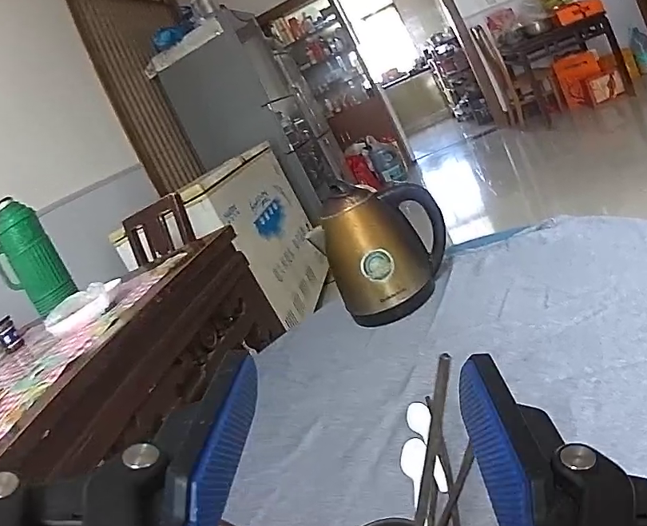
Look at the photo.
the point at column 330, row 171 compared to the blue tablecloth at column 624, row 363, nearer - the blue tablecloth at column 624, row 363
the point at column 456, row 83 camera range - 176 inches
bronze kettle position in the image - column 381, row 260
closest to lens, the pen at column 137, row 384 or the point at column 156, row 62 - no pen in view
